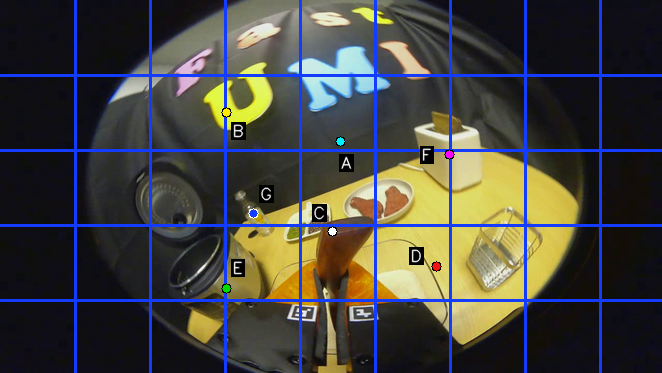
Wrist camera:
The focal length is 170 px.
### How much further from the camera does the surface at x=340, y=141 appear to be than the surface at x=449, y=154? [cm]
34.6 centimetres farther.

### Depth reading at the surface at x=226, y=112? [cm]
I'd say 54.6 centimetres.

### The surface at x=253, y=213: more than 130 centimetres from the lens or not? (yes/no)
No

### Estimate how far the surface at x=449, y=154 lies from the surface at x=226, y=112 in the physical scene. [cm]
About 84.4 centimetres.

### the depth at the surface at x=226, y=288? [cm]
I'd say 19.4 centimetres.

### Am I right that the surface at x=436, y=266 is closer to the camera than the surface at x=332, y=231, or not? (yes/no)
No

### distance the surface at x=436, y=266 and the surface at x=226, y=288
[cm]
Straight line: 37.5 centimetres.

